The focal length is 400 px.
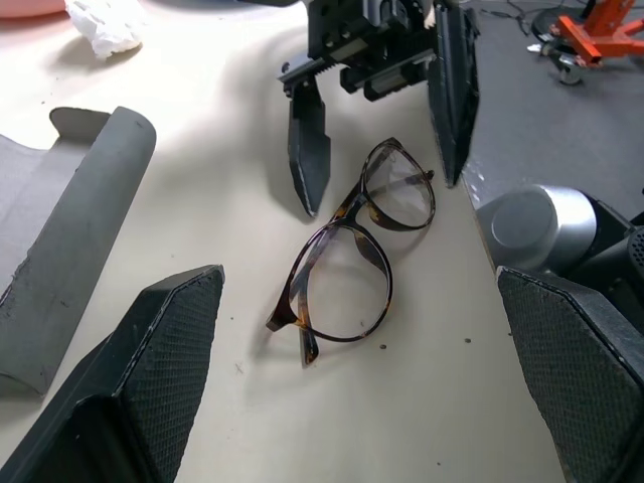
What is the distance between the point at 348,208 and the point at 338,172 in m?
0.03

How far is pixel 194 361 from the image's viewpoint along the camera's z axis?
81mm

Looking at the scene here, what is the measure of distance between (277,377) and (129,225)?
0.386ft

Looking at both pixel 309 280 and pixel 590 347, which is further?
pixel 309 280

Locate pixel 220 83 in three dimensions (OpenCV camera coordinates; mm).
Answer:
(-73, -117, 288)

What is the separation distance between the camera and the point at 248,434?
0.486ft

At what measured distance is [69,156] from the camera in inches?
9.51

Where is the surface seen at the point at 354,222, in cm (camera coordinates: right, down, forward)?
(1.7, -1.0, 19.9)

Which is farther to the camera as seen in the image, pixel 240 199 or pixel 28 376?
pixel 240 199

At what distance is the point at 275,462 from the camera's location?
14.2 cm

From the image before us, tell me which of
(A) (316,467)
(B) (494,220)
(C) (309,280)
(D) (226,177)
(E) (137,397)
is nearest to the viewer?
(E) (137,397)

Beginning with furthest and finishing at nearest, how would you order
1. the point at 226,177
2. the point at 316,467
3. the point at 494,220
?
the point at 494,220 > the point at 226,177 > the point at 316,467

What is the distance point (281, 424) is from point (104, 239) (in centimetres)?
12.7

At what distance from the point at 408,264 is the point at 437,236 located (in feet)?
0.08

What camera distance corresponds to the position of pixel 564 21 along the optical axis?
4.694 feet

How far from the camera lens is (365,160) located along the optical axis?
0.763 ft

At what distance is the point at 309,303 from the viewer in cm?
18.0

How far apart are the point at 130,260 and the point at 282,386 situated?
103mm

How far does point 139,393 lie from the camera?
0.06 meters

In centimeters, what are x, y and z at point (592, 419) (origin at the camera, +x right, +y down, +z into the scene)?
(4.5, 3.0, 6.5)

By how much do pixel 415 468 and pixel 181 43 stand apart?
34.2 centimetres

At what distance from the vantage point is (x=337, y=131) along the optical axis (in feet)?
0.82
